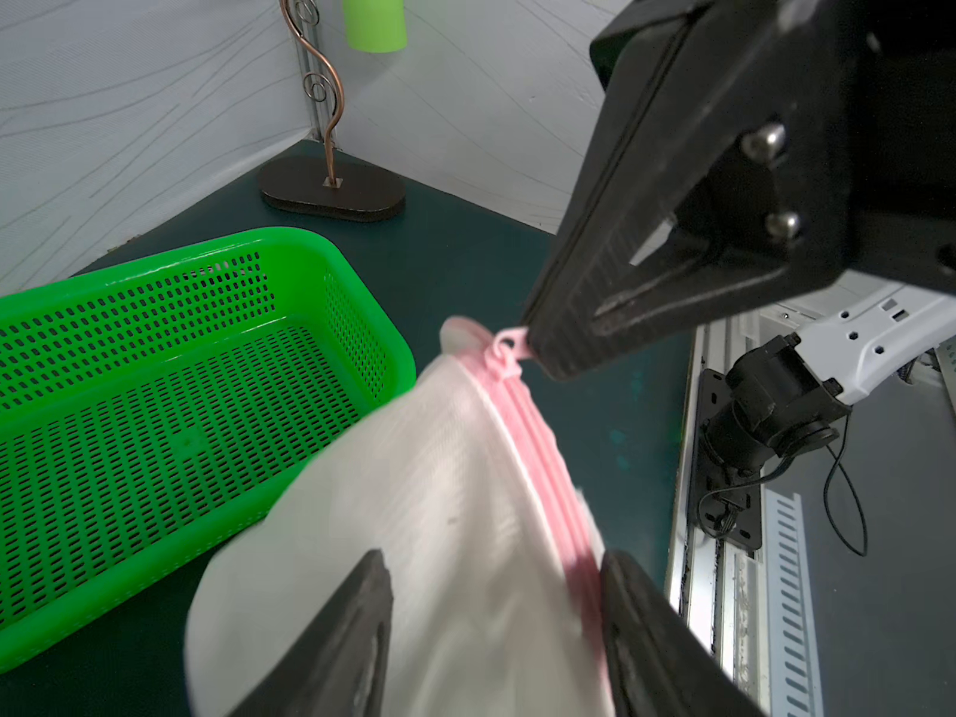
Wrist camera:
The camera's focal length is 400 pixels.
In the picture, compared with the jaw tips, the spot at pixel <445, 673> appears lower.
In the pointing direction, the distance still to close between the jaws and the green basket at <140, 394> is 26 cm.
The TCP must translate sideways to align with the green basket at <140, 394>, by 34 cm left.
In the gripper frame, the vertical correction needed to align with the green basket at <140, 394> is 12 cm down.
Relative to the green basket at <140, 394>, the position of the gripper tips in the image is lower.
